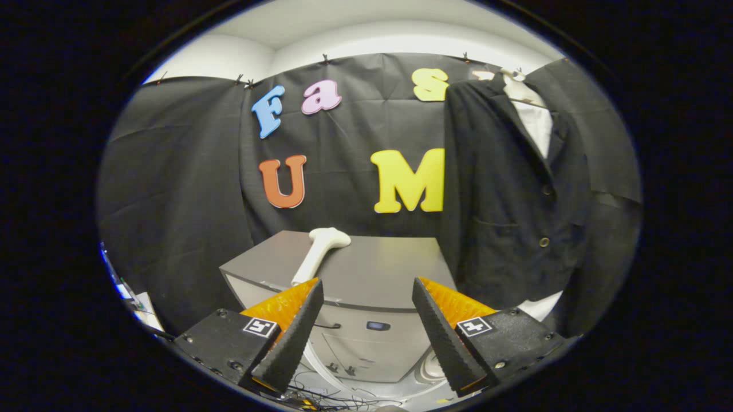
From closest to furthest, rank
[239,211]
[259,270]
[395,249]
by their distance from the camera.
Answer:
[259,270]
[395,249]
[239,211]

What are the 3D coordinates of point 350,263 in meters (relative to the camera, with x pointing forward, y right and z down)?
(0.422, -0.051, 0.147)

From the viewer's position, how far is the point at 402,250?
473 millimetres

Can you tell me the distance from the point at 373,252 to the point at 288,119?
33.53 inches

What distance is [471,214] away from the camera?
0.34 metres

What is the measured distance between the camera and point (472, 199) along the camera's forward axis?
33.3 cm

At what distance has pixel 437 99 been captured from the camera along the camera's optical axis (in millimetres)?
670

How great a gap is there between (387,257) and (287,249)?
288mm

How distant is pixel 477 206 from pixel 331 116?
2.533 ft

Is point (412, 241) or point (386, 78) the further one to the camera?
point (386, 78)

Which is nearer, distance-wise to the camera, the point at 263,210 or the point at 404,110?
the point at 404,110

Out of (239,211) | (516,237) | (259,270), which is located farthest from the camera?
(239,211)

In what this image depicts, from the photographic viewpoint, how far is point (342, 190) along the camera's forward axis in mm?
826

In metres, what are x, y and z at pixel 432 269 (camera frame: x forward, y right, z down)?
(0.371, 0.133, 0.150)

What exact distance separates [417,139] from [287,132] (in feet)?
2.10

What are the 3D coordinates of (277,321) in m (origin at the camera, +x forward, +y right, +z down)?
(0.074, -0.053, 0.072)

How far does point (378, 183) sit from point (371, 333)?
656mm

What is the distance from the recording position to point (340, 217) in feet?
2.81

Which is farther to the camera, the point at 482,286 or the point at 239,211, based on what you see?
the point at 239,211

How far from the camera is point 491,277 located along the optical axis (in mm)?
303

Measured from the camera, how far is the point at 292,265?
1.298ft

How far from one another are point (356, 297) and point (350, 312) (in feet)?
0.12

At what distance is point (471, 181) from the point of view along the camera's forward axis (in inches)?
12.81
